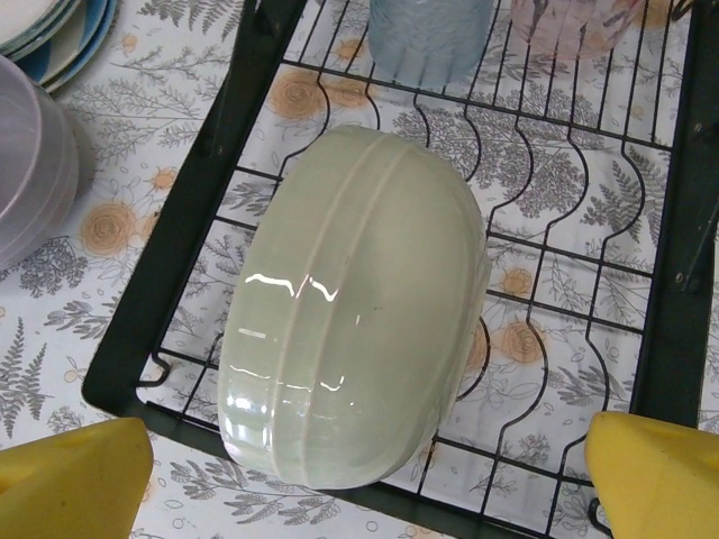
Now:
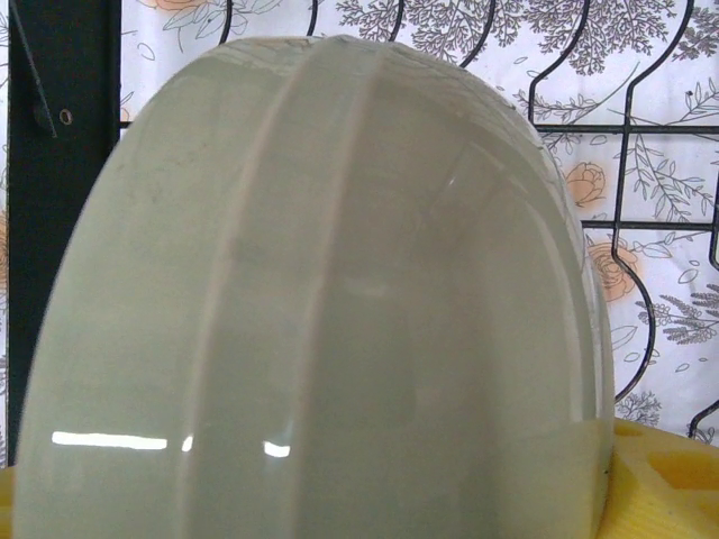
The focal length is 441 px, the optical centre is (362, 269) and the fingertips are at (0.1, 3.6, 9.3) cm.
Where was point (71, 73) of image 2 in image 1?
[228, 132]
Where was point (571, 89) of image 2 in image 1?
[518, 223]
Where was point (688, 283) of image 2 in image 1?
[577, 362]
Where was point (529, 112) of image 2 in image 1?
[488, 227]
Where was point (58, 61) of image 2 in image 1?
[226, 124]
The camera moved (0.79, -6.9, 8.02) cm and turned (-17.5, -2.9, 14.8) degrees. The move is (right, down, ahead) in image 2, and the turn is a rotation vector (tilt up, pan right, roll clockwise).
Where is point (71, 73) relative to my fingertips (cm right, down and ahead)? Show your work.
In image 1: (228, 132)
Lens distortion: small
Corrected for the turn = (228, 132) rotated by (17.5, 2.9, -14.8) degrees = (182, 13)
Parallax in x = 182 - 71 = 111 px
Pixels from centre = 182 - 362 = -180 px
Depth = (focal length * move right - pixels from centre * move ahead) / parallax = (441 * 0.79 - (-180) * 8.02) / 111 = (348.39 - (-1443.6)) / 111 = 1791.99 / 111 = 16.1 cm
Right of the camera ~ -10.8 cm
Down from the camera ~ -7.3 cm
Offset = (right, down, depth) - fingertips = (-10.8, -7.3, 16.1) - (0.1, 3.6, 9.3) = (-10.9, -10.9, 6.8) cm
Between the fingers? no
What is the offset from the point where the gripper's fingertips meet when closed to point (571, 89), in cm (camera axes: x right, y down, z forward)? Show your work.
In image 1: (518, 223)
Lens distortion: small
Corrected for the turn = (518, 223) rotated by (17.5, 2.9, -14.8) degrees = (523, 29)
Parallax in y = 29 - 89 = -60 px
Pixels from centre = 29 - 269 = -240 px
Depth = (focal length * move down - pixels from centre * move ahead) / parallax = (441 * (-6.9) - (-240) * 8.02) / (-60) = (-3042.9 - (-1924.8)) / (-60) = -1118.1 / (-60) = 18.6 cm
Right of the camera ~ 9.0 cm
Down from the camera ~ -7.7 cm
Offset = (right, down, depth) - fingertips = (9.0, -7.7, 18.6) - (0.1, 3.6, 9.3) = (8.9, -11.3, 9.3) cm
Between the fingers? no
